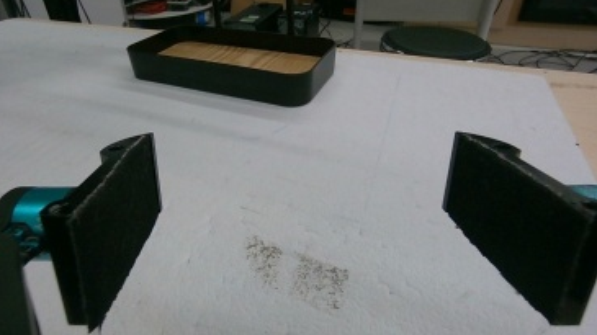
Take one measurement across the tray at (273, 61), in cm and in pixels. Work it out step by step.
Physical size ≈ 19.7 cm
Edges: (127, 53), (331, 74)
Size in pixels = √((331 − 127)² + (74 − 53)²) = 205 px
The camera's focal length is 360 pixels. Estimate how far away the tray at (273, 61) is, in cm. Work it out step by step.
Distance from the camera = focal length × physical size ÷ size in pixels = 360 × 19.7 ÷ 205 = 34.6 cm
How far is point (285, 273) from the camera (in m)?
0.164
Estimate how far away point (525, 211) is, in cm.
7.2
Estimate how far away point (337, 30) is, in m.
2.520
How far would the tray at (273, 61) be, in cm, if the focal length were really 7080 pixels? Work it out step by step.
Distance from the camera = focal length × physical size ÷ size in pixels = 7080 × 19.7 ÷ 205 = 680.4 cm
